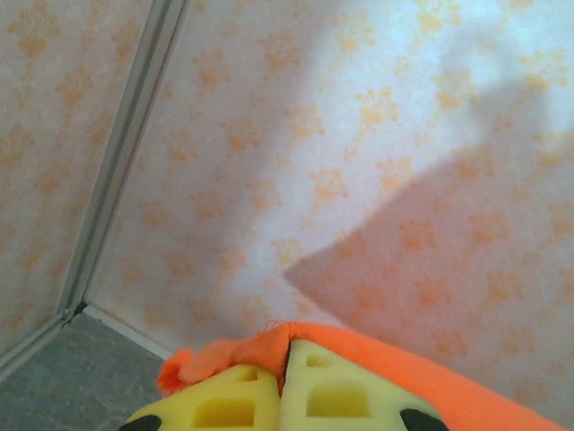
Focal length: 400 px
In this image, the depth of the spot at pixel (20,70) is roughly 13.5 inches.
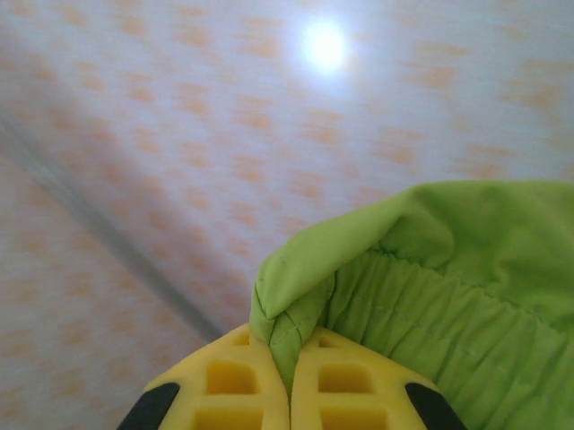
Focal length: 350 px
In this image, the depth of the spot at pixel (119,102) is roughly 21.3 inches.
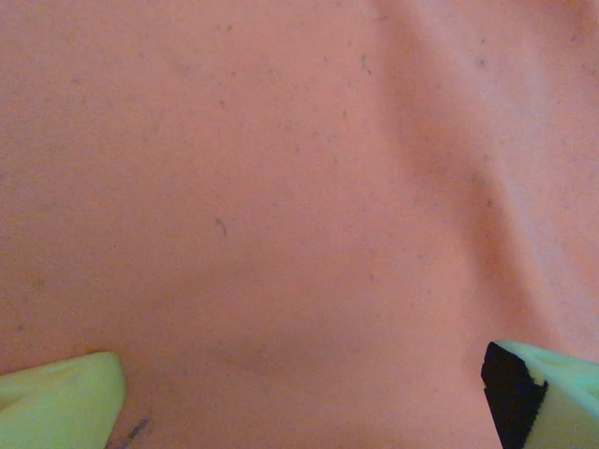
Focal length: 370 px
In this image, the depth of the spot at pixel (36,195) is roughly 3.6 inches.
